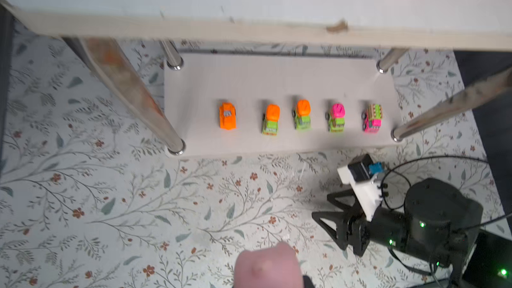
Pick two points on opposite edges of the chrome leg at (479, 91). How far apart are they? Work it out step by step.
Physical size ≈ 3.1 cm
Endpoints: (475, 82), (485, 102)
Size in the image = √((485 − 475)² + (102 − 82)²) = 22 px
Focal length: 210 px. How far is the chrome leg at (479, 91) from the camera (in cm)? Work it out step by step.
Depth = focal length × physical size / size in the image = 210 × 3.1 / 22 = 29.6 cm
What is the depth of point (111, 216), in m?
0.40
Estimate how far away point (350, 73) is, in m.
0.49
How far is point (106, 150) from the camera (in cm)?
42.4
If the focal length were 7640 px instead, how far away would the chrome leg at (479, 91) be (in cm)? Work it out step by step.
Depth = focal length × physical size / size in the image = 7640 × 3.1 / 22 = 1076.5 cm
